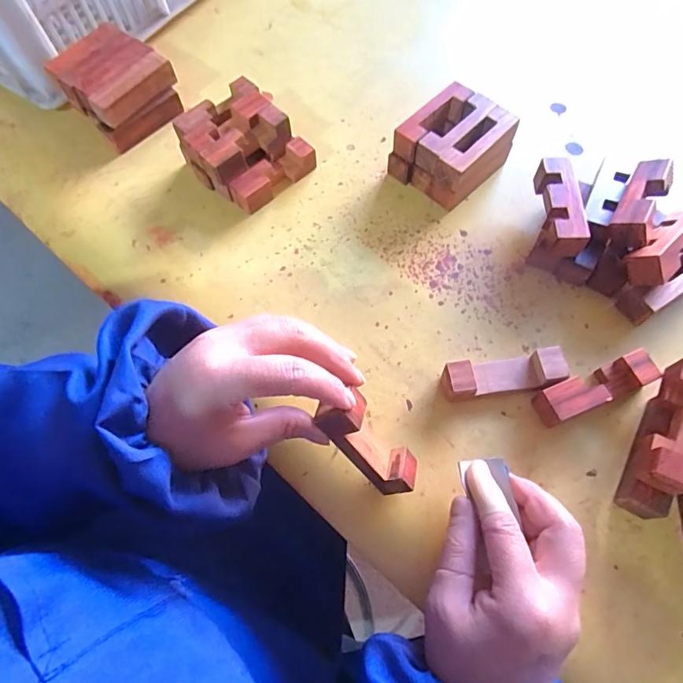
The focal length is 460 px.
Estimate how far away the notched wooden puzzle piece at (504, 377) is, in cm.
30.6
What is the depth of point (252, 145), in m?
0.362
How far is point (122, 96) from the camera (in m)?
0.394
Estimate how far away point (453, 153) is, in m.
0.352
